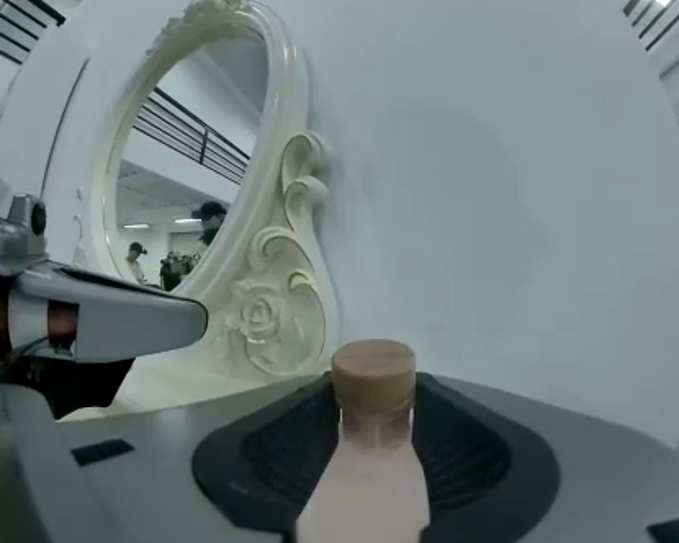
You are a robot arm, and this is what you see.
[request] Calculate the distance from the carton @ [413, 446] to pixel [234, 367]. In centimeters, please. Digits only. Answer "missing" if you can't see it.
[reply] missing
[request] Depth estimate for pixel [522, 157], please. In centimeters, please. Digits only.
[reply] 26
[request] Checking: how far is the tan cap from my camera right now in centimeters? Digits only. Answer "missing" if you can't see it.
[reply] 8
[request] Report the point-to-point distance between pixel [434, 197] and pixel [468, 334]. In centimeters, please. Digits only.
[reply] 18
